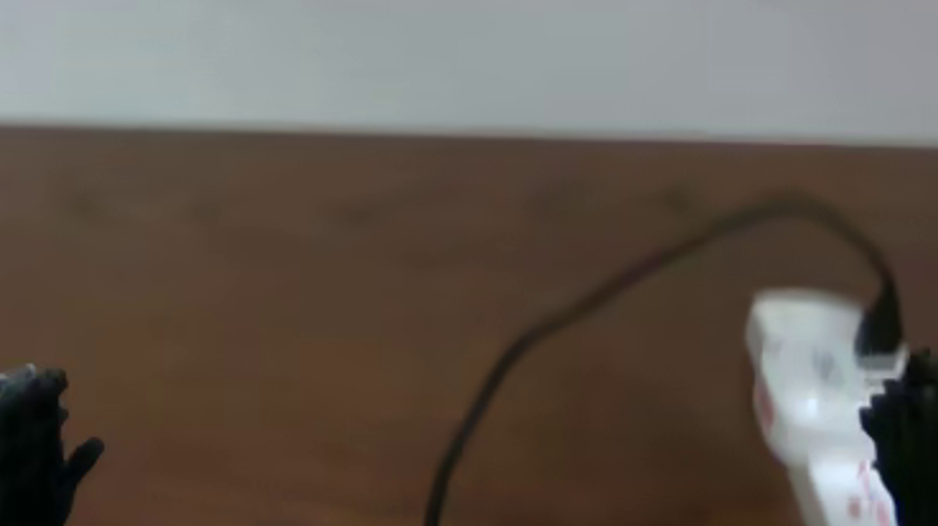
**Does the white plug block appear on the left or right relative to the tool tip? Return JSON.**
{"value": "right"}

